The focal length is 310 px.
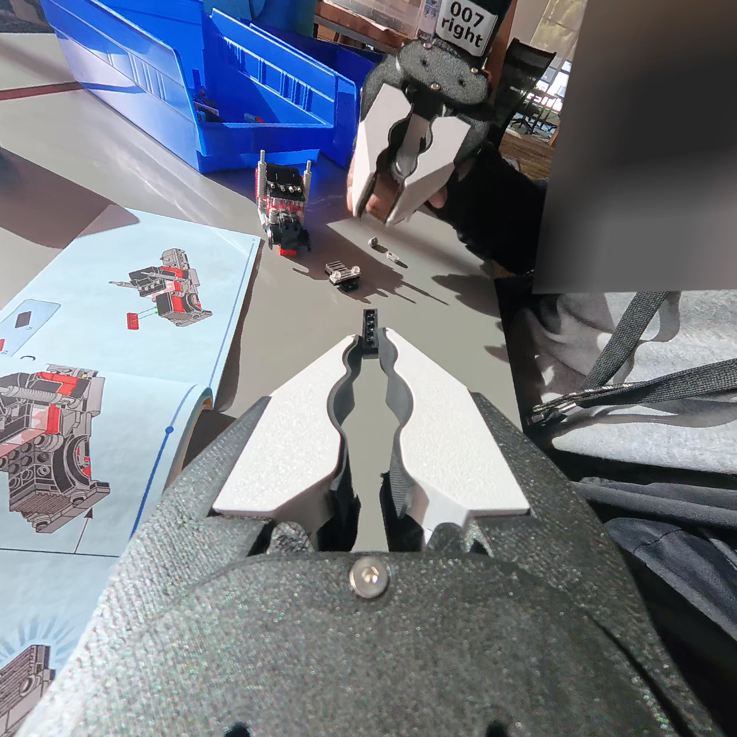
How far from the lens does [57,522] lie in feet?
0.39

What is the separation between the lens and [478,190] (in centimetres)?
33.5

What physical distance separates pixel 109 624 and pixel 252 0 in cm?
79.6

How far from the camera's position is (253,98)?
0.48 metres

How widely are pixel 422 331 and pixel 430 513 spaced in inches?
9.02

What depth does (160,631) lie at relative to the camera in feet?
0.15

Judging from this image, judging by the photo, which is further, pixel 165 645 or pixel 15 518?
pixel 15 518

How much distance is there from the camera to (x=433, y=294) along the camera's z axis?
1.081 feet

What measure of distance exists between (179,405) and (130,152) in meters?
0.36

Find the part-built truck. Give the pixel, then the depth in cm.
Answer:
(282,205), 28.6 cm

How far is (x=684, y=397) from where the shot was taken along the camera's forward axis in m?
0.20

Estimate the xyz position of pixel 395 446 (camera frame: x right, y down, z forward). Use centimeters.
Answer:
(0.7, 2.0, 7.9)

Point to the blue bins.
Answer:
(191,80)

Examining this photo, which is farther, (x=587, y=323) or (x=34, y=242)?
(x=587, y=323)

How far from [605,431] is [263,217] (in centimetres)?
35.5

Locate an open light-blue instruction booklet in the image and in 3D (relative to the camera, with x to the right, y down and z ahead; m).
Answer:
(119,339), at (-0.154, -0.018, 0.191)

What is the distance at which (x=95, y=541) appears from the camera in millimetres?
120

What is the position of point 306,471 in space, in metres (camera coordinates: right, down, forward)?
(-0.014, 0.024, 0.072)

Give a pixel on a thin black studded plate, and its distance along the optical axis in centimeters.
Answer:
[370,329], 15.2 centimeters

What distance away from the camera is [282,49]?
1.372 feet

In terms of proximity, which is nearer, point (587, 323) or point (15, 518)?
point (15, 518)
